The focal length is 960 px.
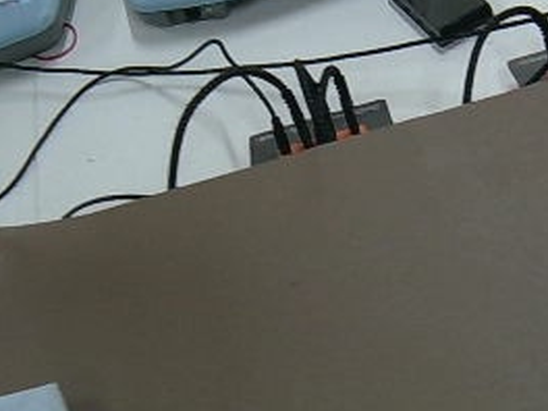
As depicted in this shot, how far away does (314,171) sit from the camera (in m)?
0.487

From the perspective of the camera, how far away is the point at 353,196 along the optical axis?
0.470 m

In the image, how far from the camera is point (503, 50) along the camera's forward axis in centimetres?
65.5

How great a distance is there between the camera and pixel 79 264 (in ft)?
1.604

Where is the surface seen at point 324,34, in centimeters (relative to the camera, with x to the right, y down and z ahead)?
(3.8, -12.3, 71.2)

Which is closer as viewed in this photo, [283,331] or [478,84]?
[283,331]

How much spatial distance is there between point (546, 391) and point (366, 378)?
0.251ft

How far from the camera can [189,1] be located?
73.4 centimetres

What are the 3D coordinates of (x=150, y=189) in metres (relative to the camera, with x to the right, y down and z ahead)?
(-0.083, -0.010, 0.665)

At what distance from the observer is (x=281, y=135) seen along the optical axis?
0.601 meters

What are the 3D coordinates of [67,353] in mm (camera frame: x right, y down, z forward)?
(-97, 70, 456)

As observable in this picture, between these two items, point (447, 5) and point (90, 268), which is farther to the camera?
point (447, 5)

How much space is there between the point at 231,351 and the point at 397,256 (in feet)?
0.288

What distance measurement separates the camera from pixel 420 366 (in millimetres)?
402

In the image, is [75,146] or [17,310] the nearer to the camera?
[17,310]

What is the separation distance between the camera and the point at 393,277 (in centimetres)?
43.4

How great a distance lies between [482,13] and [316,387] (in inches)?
14.10

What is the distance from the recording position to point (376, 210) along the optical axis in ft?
1.512

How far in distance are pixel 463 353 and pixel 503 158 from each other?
0.109 m

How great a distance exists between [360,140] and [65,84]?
13.09 inches

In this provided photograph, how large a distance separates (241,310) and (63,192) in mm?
278

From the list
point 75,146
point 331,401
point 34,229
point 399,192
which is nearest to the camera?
point 331,401

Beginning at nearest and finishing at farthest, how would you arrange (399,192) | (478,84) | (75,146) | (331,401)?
(331,401), (399,192), (478,84), (75,146)
